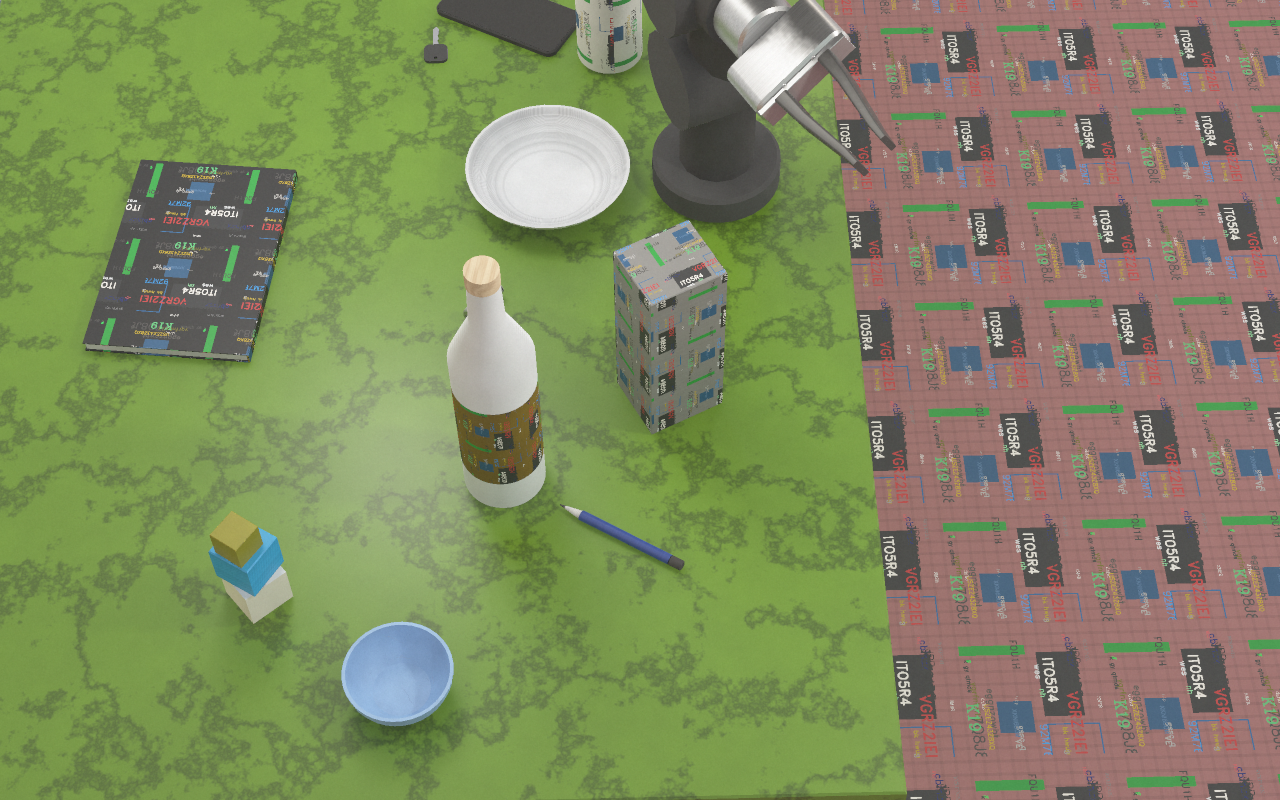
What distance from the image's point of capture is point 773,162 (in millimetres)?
2052

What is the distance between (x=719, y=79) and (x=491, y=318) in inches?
15.48

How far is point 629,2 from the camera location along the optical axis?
6.866 feet

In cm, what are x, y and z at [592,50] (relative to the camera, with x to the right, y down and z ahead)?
(-5.1, -37.2, 214.4)

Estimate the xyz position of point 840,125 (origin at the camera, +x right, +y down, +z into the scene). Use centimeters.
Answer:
(32.2, -44.1, 323.7)

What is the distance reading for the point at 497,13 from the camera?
2218 mm

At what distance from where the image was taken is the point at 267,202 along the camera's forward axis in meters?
2.06

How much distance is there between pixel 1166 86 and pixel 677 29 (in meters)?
1.68

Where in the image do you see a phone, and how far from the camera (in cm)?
[516,21], 221.0 cm

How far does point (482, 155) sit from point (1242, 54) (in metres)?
1.73

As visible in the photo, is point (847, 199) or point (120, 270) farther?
point (847, 199)

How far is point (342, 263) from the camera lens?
6.646 ft

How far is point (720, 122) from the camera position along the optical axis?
6.451 feet

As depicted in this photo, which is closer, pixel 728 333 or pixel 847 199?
pixel 728 333

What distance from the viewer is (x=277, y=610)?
1.80m

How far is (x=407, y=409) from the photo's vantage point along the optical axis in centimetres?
192.1

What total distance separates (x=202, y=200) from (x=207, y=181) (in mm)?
26

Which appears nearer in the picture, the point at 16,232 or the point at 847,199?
the point at 16,232
